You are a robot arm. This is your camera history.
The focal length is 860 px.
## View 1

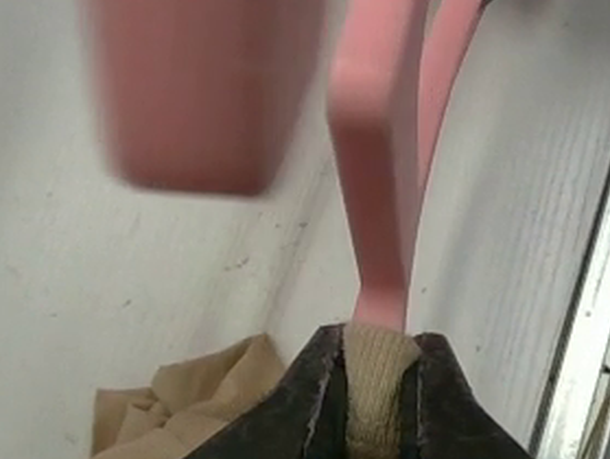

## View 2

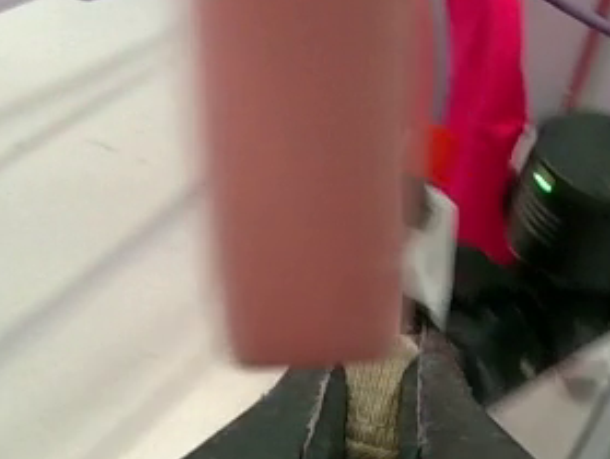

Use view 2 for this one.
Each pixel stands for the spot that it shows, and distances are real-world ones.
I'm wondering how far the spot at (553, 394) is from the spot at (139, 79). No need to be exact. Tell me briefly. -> Around 497 millimetres.
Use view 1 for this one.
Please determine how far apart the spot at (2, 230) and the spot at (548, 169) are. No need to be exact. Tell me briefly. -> About 262 millimetres.
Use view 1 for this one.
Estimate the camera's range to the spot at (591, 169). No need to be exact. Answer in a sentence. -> The camera is 412 millimetres from the spot at (591, 169).
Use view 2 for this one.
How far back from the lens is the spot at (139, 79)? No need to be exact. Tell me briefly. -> Depth: 860 millimetres.
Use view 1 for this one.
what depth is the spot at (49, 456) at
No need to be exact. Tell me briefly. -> Estimated at 404 millimetres.
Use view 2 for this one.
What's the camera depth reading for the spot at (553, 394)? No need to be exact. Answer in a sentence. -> That's 619 millimetres.
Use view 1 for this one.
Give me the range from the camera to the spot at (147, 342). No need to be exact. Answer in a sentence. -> I'd say 411 millimetres.
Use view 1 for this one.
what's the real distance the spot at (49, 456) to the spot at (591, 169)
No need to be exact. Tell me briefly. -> Best guess: 289 millimetres.
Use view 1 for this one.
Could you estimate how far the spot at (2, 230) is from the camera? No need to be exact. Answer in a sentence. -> The depth is 424 millimetres.
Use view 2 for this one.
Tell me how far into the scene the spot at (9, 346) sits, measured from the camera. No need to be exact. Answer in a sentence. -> It's roughly 608 millimetres from the lens.
